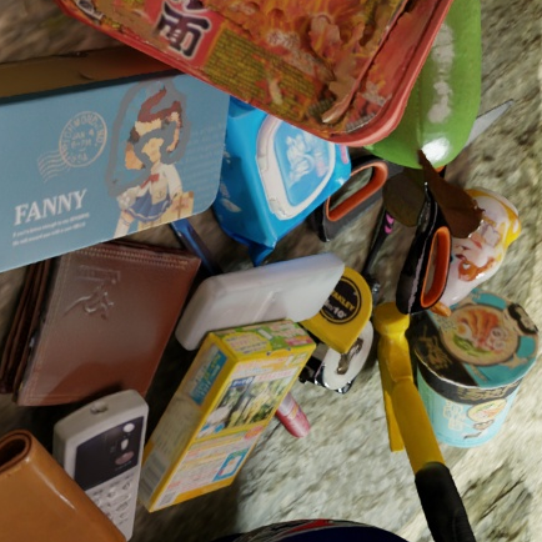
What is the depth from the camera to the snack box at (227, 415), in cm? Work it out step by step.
Edges: (271, 321), (170, 506)
Physical span across the view ~ 14.3 cm
Span in pixels = sqrt((271 - 170)**2 + (506 - 321)**2) = 211 px
Focal length ~ 1150 px
Distance = focal length * physical span / span in pixels = 1150 * 14.3 / 211 = 77.9 cm
